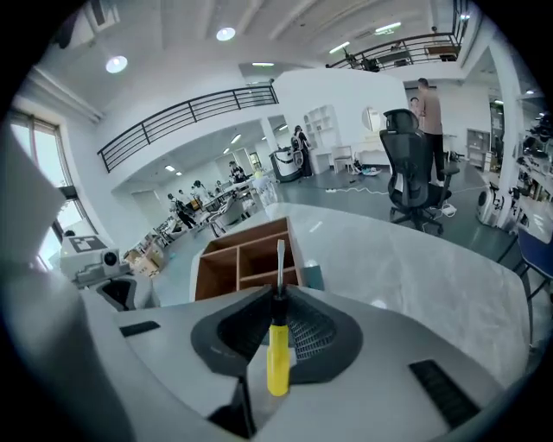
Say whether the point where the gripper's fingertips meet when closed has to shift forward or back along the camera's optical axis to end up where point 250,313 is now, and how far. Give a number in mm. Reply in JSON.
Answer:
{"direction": "back", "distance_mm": 30}

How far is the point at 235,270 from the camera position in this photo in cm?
25.6

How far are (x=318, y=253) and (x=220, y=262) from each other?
0.281 meters

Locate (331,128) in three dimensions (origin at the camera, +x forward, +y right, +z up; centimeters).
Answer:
(304.4, 147.0, 265.7)

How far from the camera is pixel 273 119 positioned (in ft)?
13.161

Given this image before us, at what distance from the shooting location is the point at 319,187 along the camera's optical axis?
9.516ft

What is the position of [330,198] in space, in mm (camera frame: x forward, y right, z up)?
(2307, 958, 454)

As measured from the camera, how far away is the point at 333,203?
6.952 feet

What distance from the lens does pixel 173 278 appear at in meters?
1.824

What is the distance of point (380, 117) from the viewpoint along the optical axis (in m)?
2.052

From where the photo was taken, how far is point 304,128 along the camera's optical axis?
364.2 centimetres

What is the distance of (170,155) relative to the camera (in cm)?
289.9

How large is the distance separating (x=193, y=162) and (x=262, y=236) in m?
5.156

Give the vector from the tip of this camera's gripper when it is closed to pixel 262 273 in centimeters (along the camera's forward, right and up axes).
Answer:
(14.4, -2.7, -4.9)

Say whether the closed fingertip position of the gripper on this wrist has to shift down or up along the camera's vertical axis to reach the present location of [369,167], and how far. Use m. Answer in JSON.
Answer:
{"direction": "up", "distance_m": 1.375}

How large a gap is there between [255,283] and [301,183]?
366.9cm

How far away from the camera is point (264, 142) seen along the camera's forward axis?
14.984 ft

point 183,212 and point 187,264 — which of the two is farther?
point 183,212

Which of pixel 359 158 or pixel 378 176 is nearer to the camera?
pixel 378 176

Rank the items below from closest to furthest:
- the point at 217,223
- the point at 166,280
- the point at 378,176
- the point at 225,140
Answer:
the point at 217,223 < the point at 166,280 < the point at 378,176 < the point at 225,140

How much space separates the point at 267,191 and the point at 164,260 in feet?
11.772

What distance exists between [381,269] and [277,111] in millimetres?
5433

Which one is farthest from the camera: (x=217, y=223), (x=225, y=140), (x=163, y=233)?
(x=225, y=140)

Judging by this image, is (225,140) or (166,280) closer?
(166,280)

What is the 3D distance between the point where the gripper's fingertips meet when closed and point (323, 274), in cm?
26.4

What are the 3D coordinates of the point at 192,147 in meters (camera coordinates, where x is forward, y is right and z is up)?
(3.170, -2.614, 2.273)

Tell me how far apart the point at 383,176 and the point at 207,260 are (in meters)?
3.302
